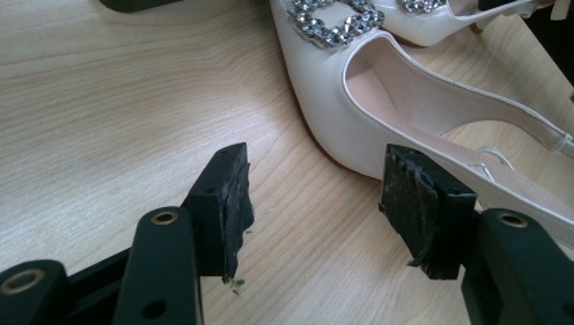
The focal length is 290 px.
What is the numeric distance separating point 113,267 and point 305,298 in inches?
4.10

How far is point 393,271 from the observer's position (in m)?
0.176

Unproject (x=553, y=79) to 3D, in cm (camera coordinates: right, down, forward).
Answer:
(36.7, -11.3, 39.9)

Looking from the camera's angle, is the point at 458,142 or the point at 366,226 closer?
the point at 366,226

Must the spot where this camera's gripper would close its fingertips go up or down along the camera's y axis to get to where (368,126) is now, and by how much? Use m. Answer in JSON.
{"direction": "up", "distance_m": 0.025}

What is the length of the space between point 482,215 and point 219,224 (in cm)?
6.3

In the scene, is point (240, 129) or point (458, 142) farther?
point (458, 142)

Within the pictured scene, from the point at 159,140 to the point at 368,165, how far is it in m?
0.111

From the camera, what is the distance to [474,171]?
10.3 centimetres

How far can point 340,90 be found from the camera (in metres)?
0.157

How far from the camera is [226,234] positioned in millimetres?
76

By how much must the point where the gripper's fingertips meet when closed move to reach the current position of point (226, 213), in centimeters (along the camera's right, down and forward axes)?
(-2.6, 0.7, -3.6)

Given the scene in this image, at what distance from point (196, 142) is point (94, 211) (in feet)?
0.178

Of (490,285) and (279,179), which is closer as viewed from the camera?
(490,285)

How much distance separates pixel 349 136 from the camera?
16.0 centimetres

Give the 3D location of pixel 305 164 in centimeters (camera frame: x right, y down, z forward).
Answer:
(1.2, 0.2, 17.4)

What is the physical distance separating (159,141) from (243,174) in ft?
0.227

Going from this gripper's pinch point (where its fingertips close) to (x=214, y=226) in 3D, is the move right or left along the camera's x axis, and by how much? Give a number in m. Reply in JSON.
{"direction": "left", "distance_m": 0.029}

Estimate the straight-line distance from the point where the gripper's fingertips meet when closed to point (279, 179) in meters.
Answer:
0.053

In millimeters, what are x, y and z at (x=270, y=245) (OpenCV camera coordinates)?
(-8, 42, 148)

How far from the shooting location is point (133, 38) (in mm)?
154

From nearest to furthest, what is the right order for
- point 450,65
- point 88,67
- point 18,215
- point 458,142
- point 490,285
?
point 490,285 → point 18,215 → point 88,67 → point 458,142 → point 450,65

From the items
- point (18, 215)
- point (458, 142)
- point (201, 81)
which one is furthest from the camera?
point (458, 142)

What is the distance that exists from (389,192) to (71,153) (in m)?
0.130

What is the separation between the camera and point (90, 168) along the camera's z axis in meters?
0.125

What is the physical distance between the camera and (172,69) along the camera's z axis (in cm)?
15.8

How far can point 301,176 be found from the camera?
170 mm
